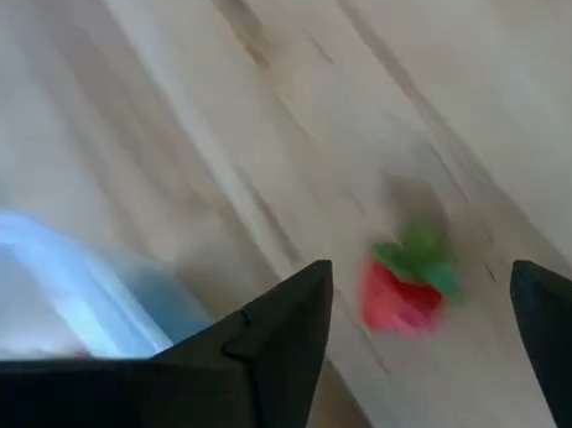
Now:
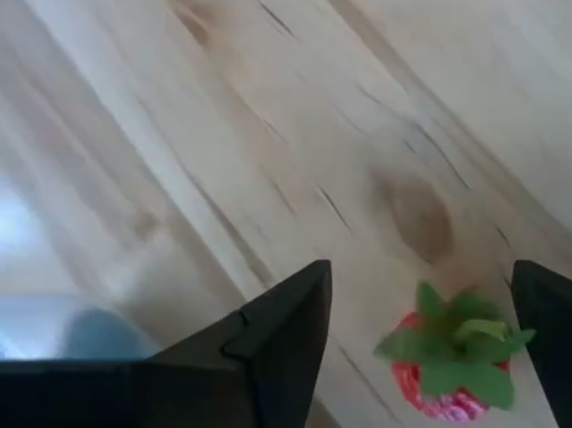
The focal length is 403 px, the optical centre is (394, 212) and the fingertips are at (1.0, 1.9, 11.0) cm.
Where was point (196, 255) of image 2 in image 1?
[236, 232]
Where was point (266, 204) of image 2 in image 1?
[297, 193]
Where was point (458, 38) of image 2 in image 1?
[466, 80]
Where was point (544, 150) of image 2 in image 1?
[526, 171]
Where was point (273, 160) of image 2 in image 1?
[305, 159]
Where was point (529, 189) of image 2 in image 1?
[512, 200]
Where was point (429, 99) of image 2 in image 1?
[439, 124]
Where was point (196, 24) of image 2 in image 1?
[256, 50]
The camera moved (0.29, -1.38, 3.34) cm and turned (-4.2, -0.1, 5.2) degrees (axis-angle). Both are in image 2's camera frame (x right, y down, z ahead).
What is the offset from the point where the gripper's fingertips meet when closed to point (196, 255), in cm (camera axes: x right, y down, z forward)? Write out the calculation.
In image 1: (236, 232)
Lens distortion: small
Corrected for the turn = (236, 232) rotated by (4.2, 0.1, -5.2) degrees = (238, 217)
Disparity in x = 238 − 196 = 42 px
Pixels from centre = 238 − 394 = -156 px
Depth = (focal length × move right − pixels from centre × move ahead) ÷ disparity = (403 × 0.29 − (-156) × 3.34) ÷ 42 = (116.87 − (-521.04)) ÷ 42 = 637.91 ÷ 42 = 15.2 cm
Right of the camera ≈ -7.6 cm
Down from the camera ≈ 1.7 cm
From the fingertips = (right, down, depth) − fingertips = (-7.6, 1.7, 15.2) − (1.0, 1.9, 11.0) = (-8.6, -0.2, 4.2) cm
Would the fingertips close on that exact spot? no
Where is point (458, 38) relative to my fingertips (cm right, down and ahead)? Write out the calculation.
In image 1: (466, 80)
Lens distortion: small
Corrected for the turn = (466, 80) rotated by (4.2, 0.1, -5.2) degrees = (455, 40)
Disparity in x = 455 − 458 = -3 px, too small to triangulate
Estimated depth ≈ 13.0 cm
Right of the camera = (x − centre x) × depth ÷ focal length = (458 − 394) × 13.0 ÷ 403 = 2.1 cm
Down from the camera = (y − centre y) × depth ÷ focal length = (38 − 212) × 13.0 ÷ 403 = -5.6 cm
From the fingertips = (right, down, depth) − fingertips = (2.1, -5.6, 13.0) − (1.0, 1.9, 11.0) = (1.1, -7.5, 2.0) cm
Would the fingertips close on that exact spot? no
